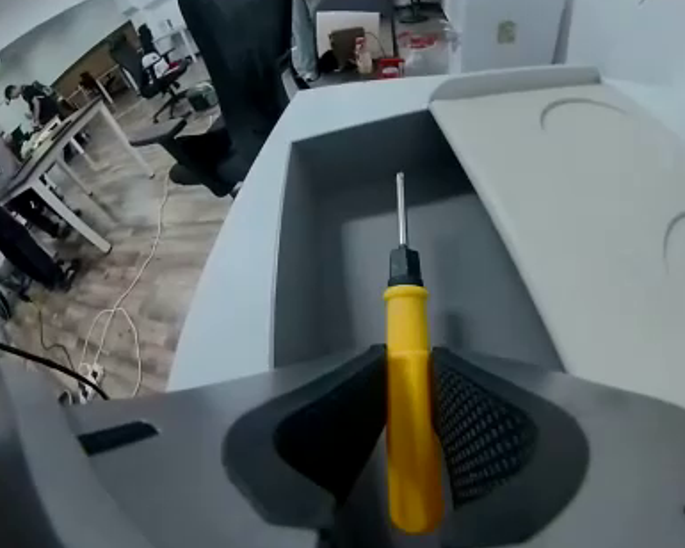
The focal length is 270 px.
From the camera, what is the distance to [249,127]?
0.773m

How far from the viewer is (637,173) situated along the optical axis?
0.077m

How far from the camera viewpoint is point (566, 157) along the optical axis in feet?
0.310

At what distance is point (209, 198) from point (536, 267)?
6.232 ft

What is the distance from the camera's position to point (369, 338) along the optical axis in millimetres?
153

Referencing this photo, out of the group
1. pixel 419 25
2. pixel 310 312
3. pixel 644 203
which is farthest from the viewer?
pixel 419 25

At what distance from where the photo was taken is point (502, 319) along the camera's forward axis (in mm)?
131

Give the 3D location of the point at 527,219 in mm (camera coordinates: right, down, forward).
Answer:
(73, -20, 89)

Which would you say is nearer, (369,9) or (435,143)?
(435,143)

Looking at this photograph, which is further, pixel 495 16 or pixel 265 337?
pixel 495 16

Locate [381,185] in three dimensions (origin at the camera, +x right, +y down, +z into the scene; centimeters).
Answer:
(2.9, -6.8, 20.2)

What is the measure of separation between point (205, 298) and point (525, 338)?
223 mm

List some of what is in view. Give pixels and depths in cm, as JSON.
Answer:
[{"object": "container", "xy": [305, 242], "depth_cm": 16.7}, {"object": "screwdriver", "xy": [408, 306], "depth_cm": 11.3}]

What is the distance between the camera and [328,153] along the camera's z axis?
0.180m

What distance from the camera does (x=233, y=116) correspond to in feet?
2.379

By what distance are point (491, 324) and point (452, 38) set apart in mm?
946

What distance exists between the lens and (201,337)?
198 millimetres

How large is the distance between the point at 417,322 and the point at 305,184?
12.8 cm
